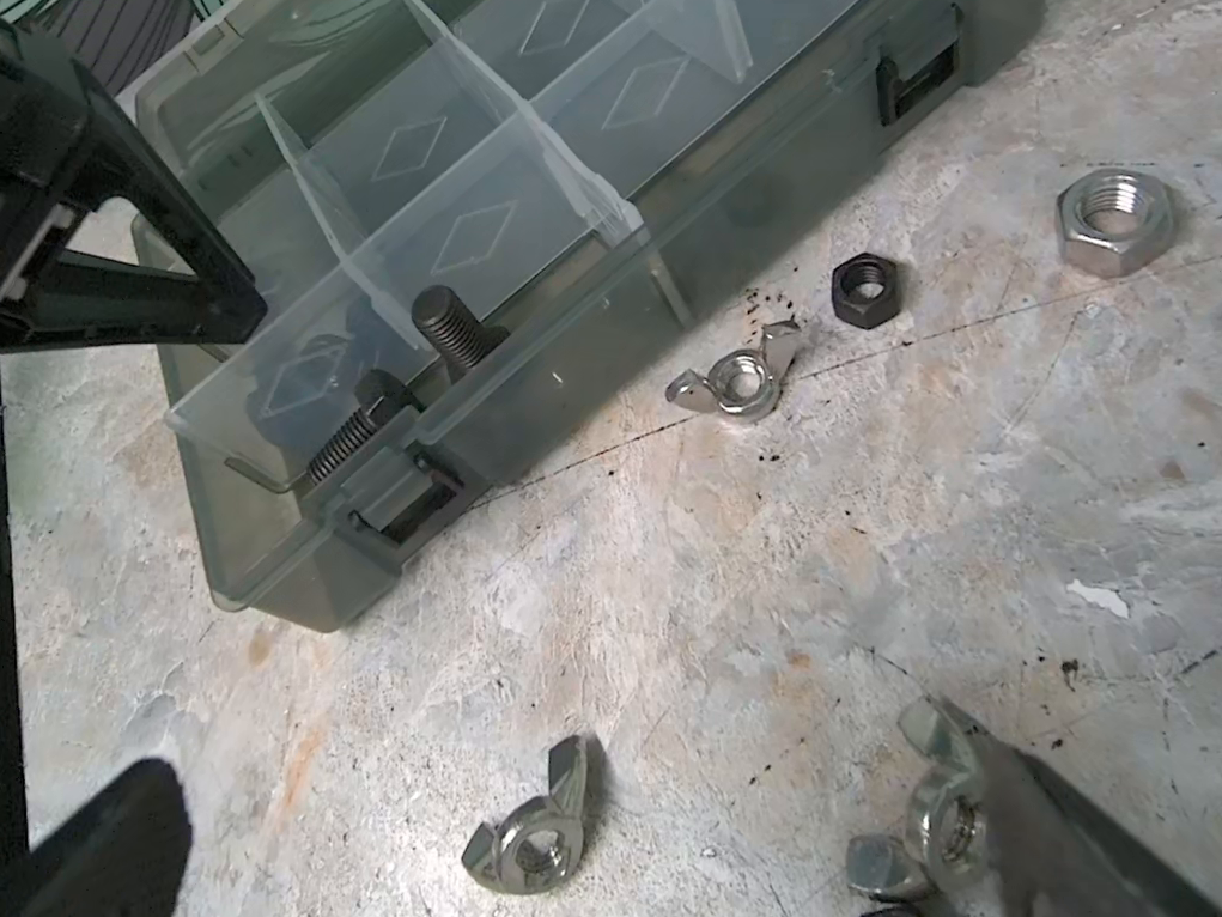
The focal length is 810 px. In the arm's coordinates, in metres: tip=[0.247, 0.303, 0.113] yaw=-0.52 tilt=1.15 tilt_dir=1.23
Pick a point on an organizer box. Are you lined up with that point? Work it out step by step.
Organizer box: at (289, 560)
Spot straight below the gripper: (757, 885)
Gap right in the image ≈ -0.107 m
Gap up in the image ≈ 0.070 m
Image right, in the arm's axes = (cos(yaw), sin(yaw)) = (cos(-0.52), sin(-0.52)) = (0.868, -0.497)
Image up, in the arm's axes = (-sin(yaw), cos(yaw)) = (0.497, 0.868)
Move = gap right · image right + gap up · image up = -0.107 · (0.868, -0.497) + 0.070 · (0.497, 0.868) = (-0.058, 0.114) m
New position = tip + move = (0.247, 0.303) + (-0.058, 0.114) = (0.189, 0.417) m
Distance to move = √((-0.058)² + 0.114²) = 0.128 m
Lined up (within 0.02 m)? 0.128 ≥ 0.02, so no
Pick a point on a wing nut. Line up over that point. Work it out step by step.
Wing nut: at (537, 830)
Spot straight below the gripper: (757, 885)
Gap right in the image ≈ -0.047 m
Gap up in the image ≈ 0.011 m
Image right, in the arm's axes = (cos(yaw), sin(yaw)) = (cos(-0.52), sin(-0.52)) = (0.868, -0.497)
Image up, in the arm's axes = (-sin(yaw), cos(yaw)) = (0.497, 0.868)
Move = gap right · image right + gap up · image up = -0.047 · (0.868, -0.497) + 0.011 · (0.497, 0.868) = (-0.035, 0.033) m
New position = tip + move = (0.247, 0.303) + (-0.035, 0.033) = (0.212, 0.336) m
Distance to move = √((-0.035)² + 0.033²) = 0.048 m
Lined up before moving (within 0.02 m)? 0.048 ≥ 0.02, so no
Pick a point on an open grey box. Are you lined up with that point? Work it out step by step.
Open grey box: at (751, 253)
Spot straight below the gripper: (757, 885)
Gap right in the image ≈ 0.024 m
Gap up in the image ≈ 0.151 m
Image right, in the arm's axes = (cos(yaw), sin(yaw)) = (cos(-0.52), sin(-0.52)) = (0.868, -0.497)
Image up, in the arm's axes = (-sin(yaw), cos(yaw)) = (0.497, 0.868)
Move = gap right · image right + gap up · image up = 0.024 · (0.868, -0.497) + 0.151 · (0.497, 0.868) = (0.096, 0.119) m
New position = tip + move = (0.247, 0.303) + (0.096, 0.119) = (0.343, 0.422) m
Distance to move = √(0.096² + 0.119²) = 0.153 m
Lined up (within 0.02 m)? 0.153 ≥ 0.02, so no
